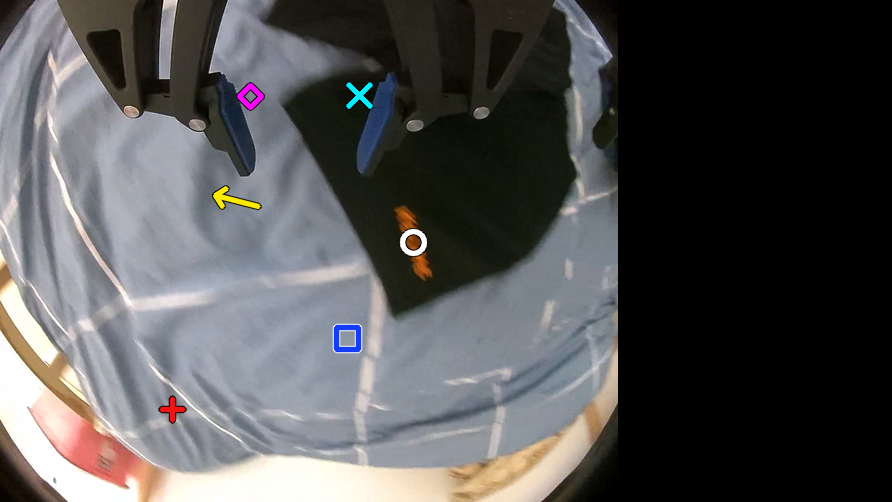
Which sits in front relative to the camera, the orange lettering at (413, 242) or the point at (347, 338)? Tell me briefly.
Going with the orange lettering at (413, 242).

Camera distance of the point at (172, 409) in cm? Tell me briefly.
Depth: 33.1 centimeters.

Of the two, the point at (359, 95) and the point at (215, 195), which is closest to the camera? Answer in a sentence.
The point at (359, 95) is nearer.

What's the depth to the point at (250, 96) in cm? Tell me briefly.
Close to 14.8 centimeters.

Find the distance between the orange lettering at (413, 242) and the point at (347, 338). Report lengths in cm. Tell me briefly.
~12.8 centimeters

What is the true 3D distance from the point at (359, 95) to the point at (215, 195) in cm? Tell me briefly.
~13.4 centimeters

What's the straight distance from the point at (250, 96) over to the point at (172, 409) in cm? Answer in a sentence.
It's about 54.3 centimeters.

